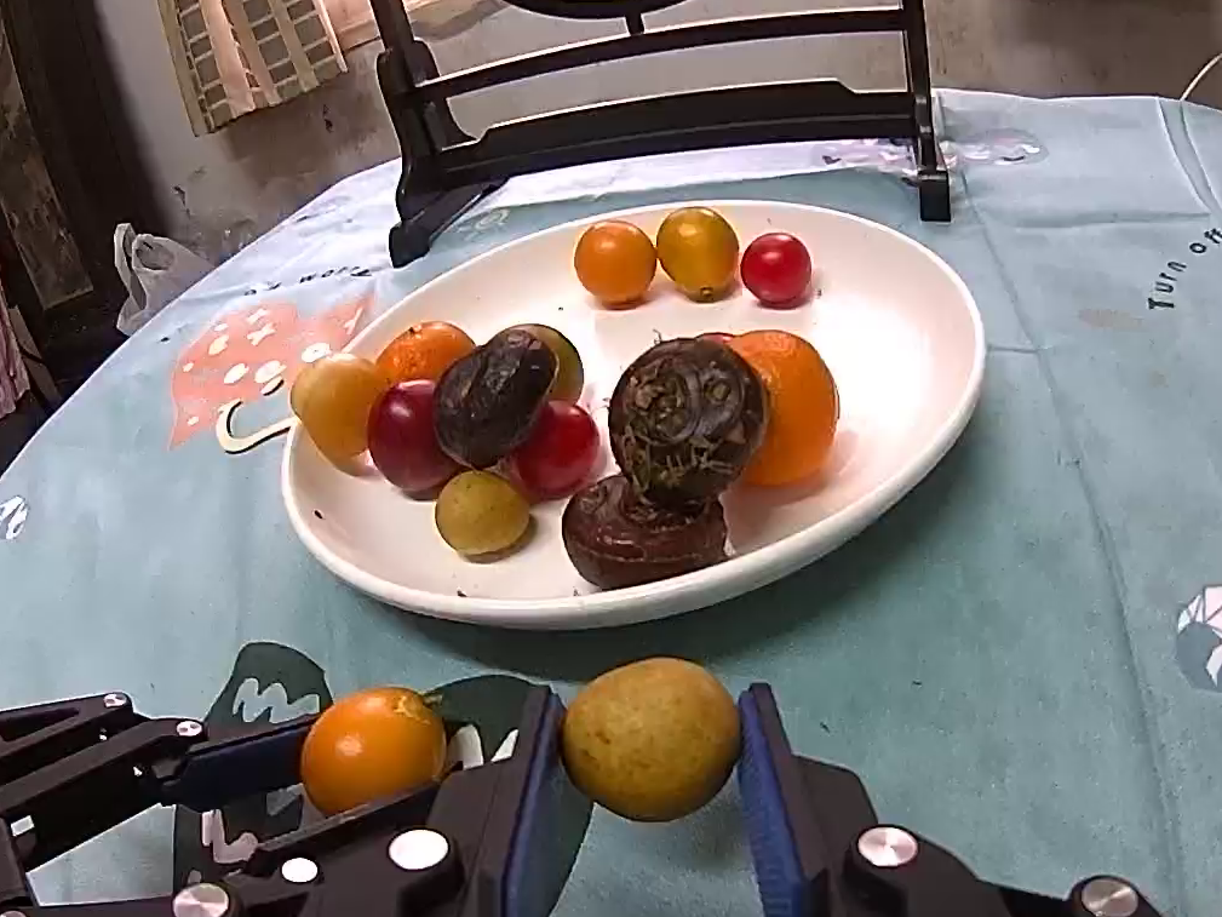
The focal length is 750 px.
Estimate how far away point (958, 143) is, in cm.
43.3
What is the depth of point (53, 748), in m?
0.132
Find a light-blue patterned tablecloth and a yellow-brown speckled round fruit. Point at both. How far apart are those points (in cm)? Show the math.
Light-blue patterned tablecloth: at (1090, 578), depth ~ 17.3 cm
Yellow-brown speckled round fruit: at (650, 738), depth ~ 10.7 cm
Difference in the image plane ~ 11.7 cm
Depth difference = 17.3 - 10.7 = 6.6 cm
Total distance = sqrt(difference in the image plane**2 + depth difference**2) = sqrt(11.7**2 + 6.6**2) = 13.4 cm
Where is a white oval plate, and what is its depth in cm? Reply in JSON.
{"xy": [921, 360], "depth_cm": 24.5}
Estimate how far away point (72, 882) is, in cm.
16.6
